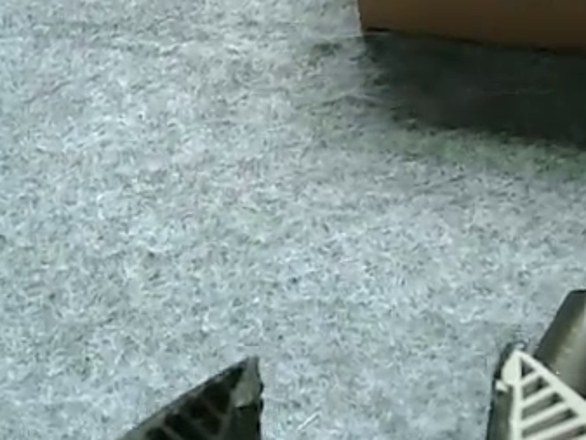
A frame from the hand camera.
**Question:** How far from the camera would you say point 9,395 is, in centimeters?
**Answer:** Looks like 19.4 cm.

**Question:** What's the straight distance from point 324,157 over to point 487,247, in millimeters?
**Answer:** Roughly 48 mm.

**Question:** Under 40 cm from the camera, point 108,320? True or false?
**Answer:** True

